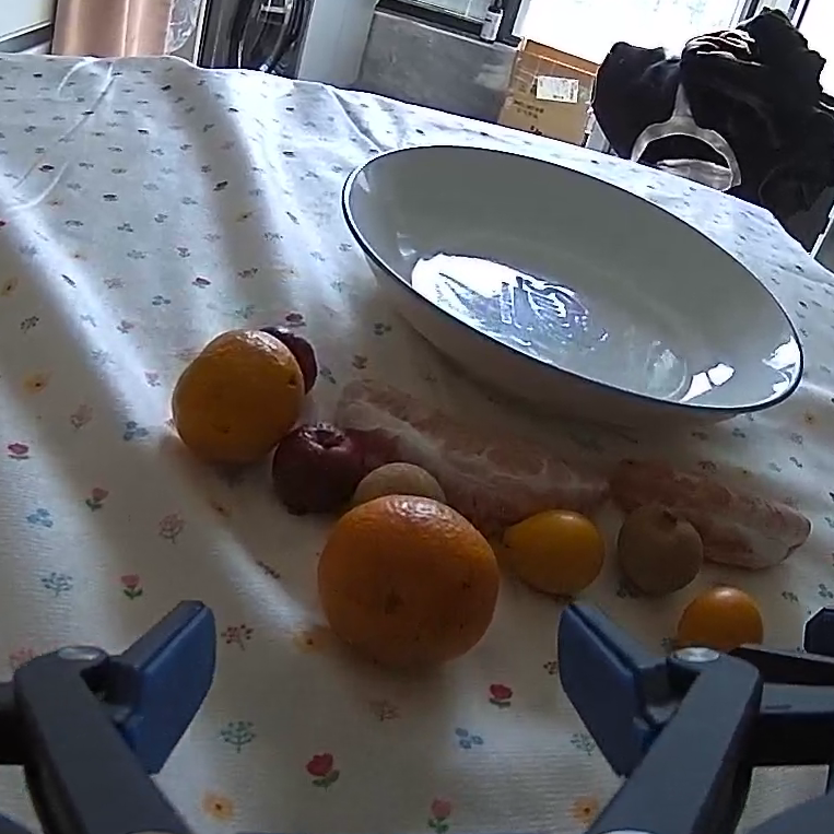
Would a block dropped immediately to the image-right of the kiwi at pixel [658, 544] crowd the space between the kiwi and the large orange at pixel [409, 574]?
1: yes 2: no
2
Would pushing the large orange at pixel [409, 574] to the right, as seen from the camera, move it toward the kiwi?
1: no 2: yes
2
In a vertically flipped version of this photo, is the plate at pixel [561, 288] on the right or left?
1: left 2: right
2
